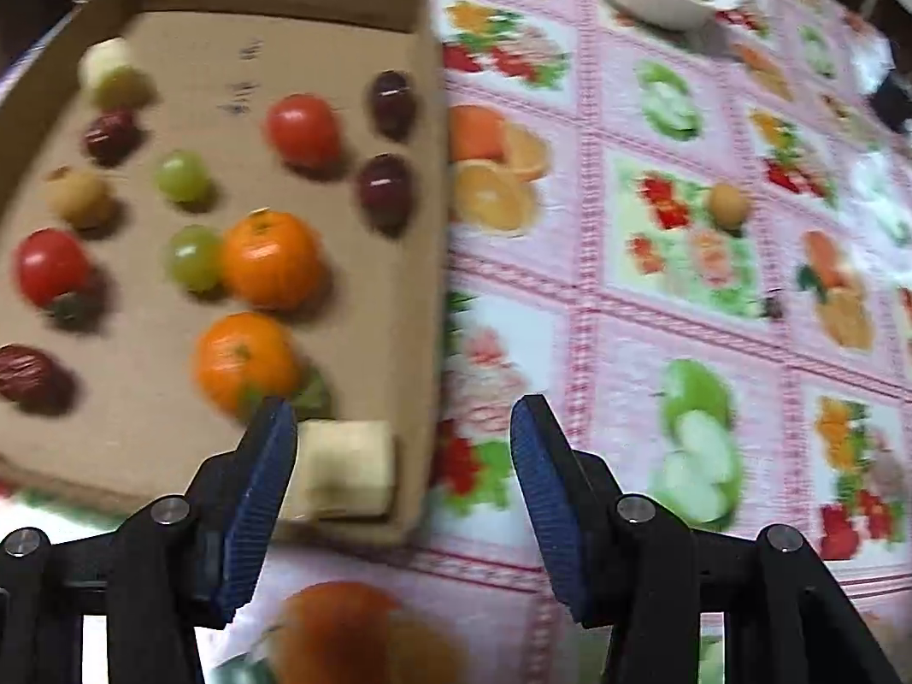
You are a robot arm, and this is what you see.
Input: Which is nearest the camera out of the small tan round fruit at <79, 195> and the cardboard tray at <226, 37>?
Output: the small tan round fruit
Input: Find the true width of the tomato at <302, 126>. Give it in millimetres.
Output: 32 mm
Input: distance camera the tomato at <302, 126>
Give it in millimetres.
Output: 215 mm
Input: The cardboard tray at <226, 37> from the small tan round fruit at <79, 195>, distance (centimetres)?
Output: 15.2 cm
